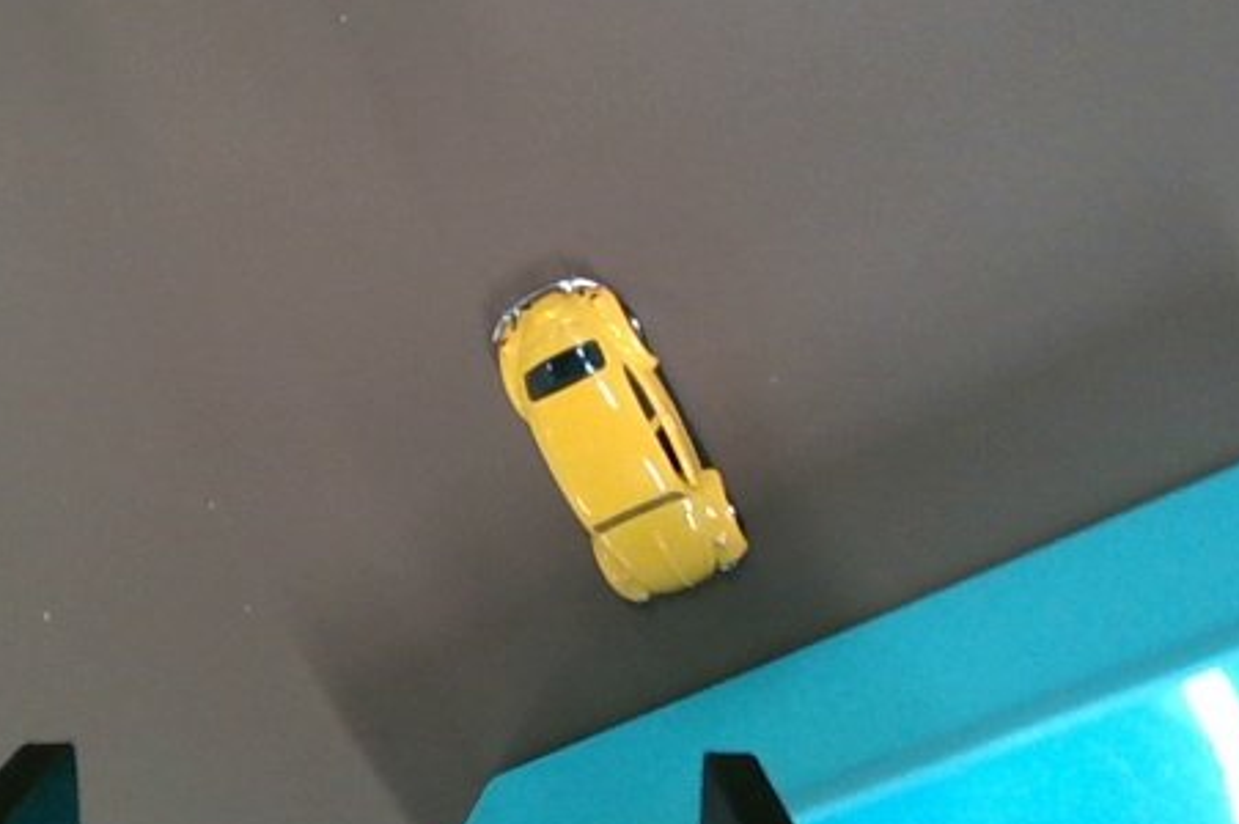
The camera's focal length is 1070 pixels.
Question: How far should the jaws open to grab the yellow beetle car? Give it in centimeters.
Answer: 4.5

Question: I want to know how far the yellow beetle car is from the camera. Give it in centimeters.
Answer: 32.7

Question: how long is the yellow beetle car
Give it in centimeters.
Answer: 10.7

